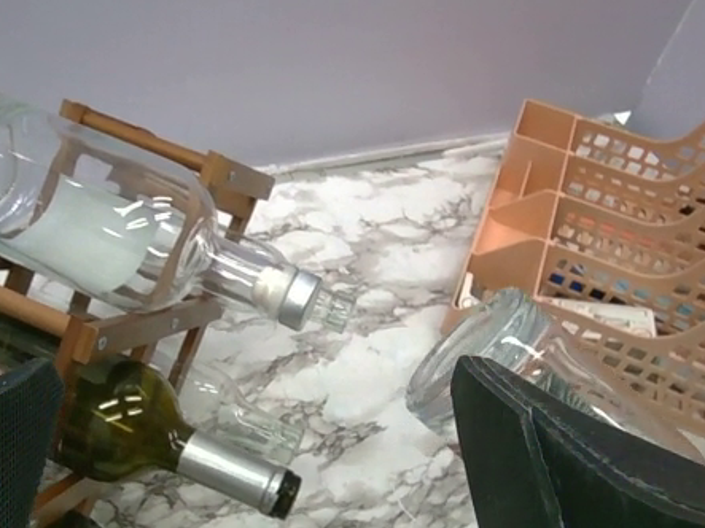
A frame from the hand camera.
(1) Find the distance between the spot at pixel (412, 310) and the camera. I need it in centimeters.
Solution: 70.5 centimeters.
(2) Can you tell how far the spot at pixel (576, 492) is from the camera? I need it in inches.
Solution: 3.7 inches.
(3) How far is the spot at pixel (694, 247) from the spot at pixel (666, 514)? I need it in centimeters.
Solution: 72.8 centimeters.
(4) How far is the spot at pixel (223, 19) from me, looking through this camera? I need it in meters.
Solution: 0.667 meters.
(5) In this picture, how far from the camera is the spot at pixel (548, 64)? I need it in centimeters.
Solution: 91.5 centimeters.
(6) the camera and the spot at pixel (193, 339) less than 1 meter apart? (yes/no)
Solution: Yes.
